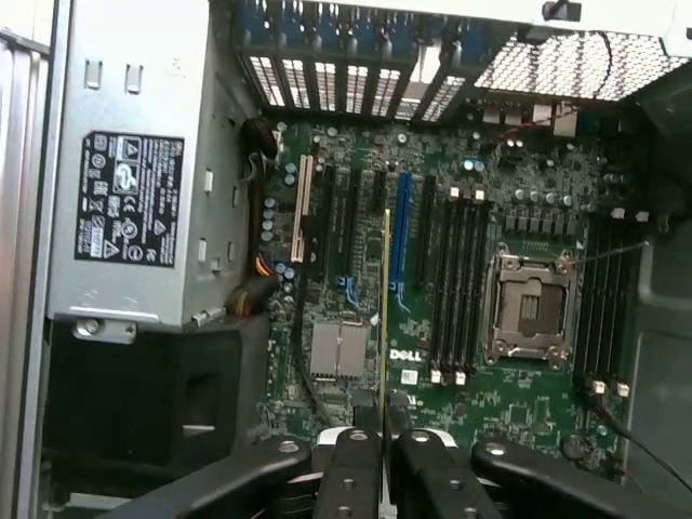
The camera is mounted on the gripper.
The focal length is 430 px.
The camera sees the point at column 249, row 29 at a depth of 0.24 meters.
Between the point at column 98, row 400 and the point at column 498, row 265, the one that lies farther from the camera is the point at column 498, row 265.
In camera coordinates, the point at column 375, row 200 has a depth of 0.35 meters.
Measured from the camera, the closer of the point at column 507, row 70 and the point at column 61, row 486 is the point at column 61, row 486.
The picture puts the point at column 268, row 430 at a depth of 0.36 meters.
From the point at column 507, row 70 to the point at column 268, row 430 it is 0.33 meters.
